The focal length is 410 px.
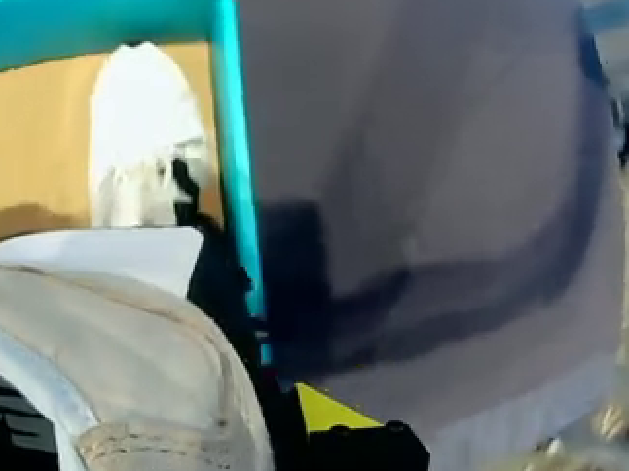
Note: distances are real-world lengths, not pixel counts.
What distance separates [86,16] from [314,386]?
42.2 cm

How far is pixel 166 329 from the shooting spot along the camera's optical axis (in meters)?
0.074

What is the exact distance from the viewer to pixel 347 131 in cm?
42.1

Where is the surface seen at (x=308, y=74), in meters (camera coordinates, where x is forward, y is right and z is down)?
(0.408, -0.003, -0.167)

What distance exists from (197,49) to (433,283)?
1.171ft

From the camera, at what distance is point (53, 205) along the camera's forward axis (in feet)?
1.109

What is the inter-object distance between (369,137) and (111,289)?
37.9cm

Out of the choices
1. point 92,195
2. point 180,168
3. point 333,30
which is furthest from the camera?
point 333,30

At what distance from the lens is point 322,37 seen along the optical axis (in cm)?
41.1

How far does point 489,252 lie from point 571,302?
0.200 meters

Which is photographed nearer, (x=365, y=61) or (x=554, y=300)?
(x=365, y=61)

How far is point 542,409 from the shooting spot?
1.738 ft

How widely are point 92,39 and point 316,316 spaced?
0.354 meters

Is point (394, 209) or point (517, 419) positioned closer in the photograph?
point (394, 209)

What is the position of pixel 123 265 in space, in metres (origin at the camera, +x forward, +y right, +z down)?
(0.098, -0.049, 0.008)

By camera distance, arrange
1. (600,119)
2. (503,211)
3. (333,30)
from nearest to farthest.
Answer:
(333,30)
(503,211)
(600,119)

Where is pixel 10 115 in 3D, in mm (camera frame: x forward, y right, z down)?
(319, -301, -122)

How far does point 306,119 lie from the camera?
1.342 ft

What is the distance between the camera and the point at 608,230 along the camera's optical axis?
0.557m

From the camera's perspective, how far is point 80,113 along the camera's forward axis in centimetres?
34.2

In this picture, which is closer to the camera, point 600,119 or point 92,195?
point 92,195

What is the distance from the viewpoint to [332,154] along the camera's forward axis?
1.370 ft

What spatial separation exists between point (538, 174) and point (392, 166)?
0.233 meters
